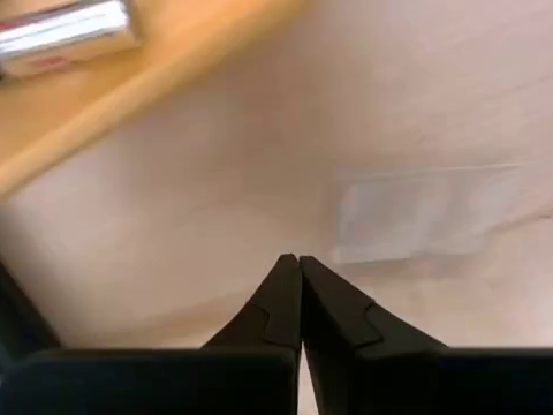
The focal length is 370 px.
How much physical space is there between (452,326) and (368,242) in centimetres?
4.9

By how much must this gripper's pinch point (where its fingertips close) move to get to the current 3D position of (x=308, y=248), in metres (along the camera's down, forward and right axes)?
(-0.006, 0.017, 0.004)

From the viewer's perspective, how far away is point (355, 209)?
122 mm

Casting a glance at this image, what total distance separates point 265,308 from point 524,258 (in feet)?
0.350

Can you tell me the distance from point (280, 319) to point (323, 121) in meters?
0.065

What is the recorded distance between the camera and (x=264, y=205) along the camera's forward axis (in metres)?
0.120

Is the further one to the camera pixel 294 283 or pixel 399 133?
pixel 399 133

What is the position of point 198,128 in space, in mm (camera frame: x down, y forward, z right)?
(-24, 111, -23)

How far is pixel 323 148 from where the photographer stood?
115 millimetres

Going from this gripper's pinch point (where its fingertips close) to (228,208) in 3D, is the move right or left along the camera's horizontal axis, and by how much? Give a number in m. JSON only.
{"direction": "left", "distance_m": 0.022}

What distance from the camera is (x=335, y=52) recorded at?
4.17 inches

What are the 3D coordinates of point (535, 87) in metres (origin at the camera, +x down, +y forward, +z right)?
(-0.035, 0.112, 0.076)

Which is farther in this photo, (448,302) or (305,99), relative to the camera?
(448,302)

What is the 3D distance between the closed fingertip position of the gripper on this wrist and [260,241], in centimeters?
2.1

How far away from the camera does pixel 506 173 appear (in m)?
0.120

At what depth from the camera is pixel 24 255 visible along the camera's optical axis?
12.3cm

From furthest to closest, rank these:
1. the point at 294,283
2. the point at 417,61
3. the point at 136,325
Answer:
the point at 136,325, the point at 417,61, the point at 294,283

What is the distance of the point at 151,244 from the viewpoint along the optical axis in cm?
12.3

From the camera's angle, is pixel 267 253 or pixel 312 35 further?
pixel 267 253

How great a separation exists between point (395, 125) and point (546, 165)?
0.052m

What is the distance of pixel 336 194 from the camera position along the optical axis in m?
0.120

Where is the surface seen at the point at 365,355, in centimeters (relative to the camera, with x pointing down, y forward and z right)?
(2.2, 5.6, 1.3)

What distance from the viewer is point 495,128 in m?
0.115

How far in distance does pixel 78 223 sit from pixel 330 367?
0.303 ft

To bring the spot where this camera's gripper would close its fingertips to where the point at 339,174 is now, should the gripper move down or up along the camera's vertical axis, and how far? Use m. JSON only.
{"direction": "up", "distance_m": 0.030}

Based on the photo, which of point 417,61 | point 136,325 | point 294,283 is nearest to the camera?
point 294,283

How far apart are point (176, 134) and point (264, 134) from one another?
26 mm
